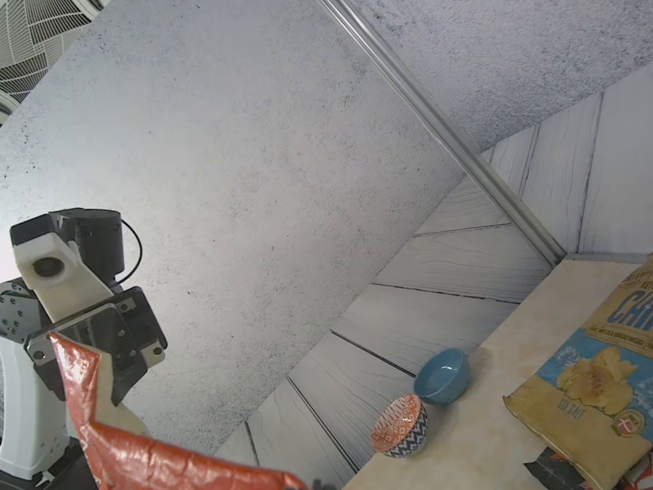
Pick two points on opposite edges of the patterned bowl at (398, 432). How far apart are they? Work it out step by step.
Real size ≈ 11.2 cm
Edges: (390, 456), (414, 394)
Size in the image = √((414 − 390)² + (456 − 394)²) = 66 px
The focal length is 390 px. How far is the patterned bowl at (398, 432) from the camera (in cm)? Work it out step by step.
Depth = focal length × real size / size in the image = 390 × 11.2 / 66 = 66.2 cm
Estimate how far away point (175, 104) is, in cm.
71.3
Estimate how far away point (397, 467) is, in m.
0.642
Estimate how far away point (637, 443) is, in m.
0.354
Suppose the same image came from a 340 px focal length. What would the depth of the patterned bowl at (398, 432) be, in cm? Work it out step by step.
Depth = focal length × real size / size in the image = 340 × 11.2 / 66 = 57.7 cm
